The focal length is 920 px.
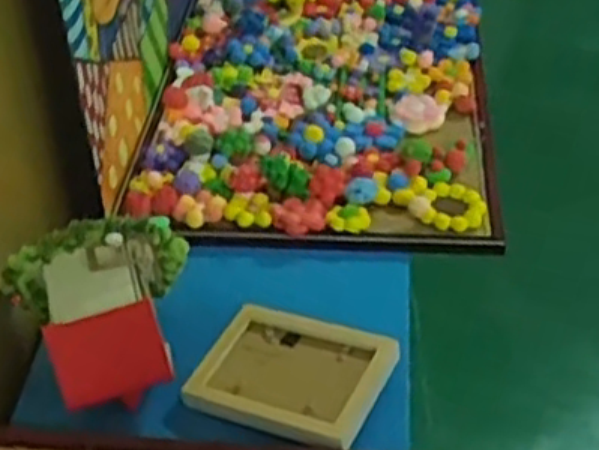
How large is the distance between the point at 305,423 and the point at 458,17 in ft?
2.12

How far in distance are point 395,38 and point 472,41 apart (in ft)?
0.31

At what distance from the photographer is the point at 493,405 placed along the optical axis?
1744 mm

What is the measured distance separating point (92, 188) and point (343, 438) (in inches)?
14.40

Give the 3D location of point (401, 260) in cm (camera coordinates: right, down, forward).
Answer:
(10.0, 3.5, 90.5)

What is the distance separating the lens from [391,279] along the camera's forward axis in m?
0.92

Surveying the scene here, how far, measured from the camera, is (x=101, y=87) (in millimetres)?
896

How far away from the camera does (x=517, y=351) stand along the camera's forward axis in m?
1.91

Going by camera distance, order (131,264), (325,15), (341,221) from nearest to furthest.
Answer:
(131,264) → (341,221) → (325,15)

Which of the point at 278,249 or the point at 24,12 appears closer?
the point at 24,12

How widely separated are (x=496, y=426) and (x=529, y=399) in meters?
0.08

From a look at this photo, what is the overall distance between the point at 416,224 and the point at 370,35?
352mm

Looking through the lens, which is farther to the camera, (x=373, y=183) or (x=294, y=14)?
(x=294, y=14)

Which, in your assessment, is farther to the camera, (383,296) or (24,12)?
(383,296)

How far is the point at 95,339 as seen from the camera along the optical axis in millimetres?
717

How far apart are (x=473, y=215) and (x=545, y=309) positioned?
1.16 metres

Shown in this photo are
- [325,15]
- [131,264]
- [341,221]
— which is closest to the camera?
[131,264]

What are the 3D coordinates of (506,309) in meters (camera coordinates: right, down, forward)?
(0.437, 0.179, 1.939)

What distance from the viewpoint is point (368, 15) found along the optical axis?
3.904 ft

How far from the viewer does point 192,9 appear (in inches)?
48.86

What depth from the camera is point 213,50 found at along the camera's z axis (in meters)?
1.15

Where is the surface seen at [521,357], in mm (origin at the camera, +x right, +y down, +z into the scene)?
(452, 270, 1868)

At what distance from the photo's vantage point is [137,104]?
1031 mm
